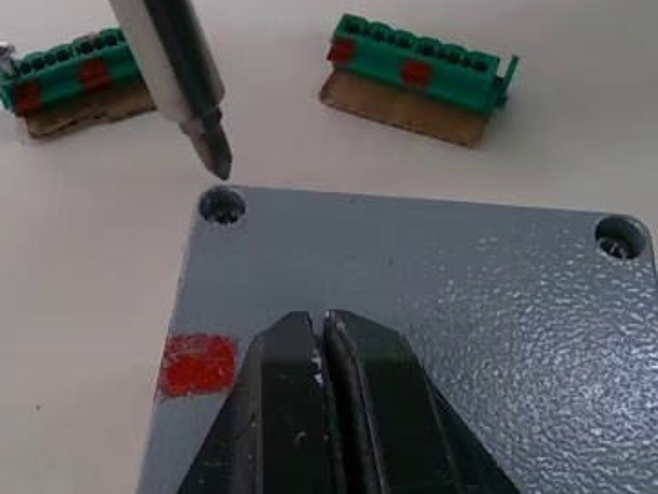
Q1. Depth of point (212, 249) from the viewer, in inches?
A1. 4.2 in

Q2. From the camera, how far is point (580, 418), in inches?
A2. 3.9 in

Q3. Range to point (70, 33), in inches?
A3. 7.8 in

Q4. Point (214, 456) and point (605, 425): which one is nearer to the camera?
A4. point (214, 456)

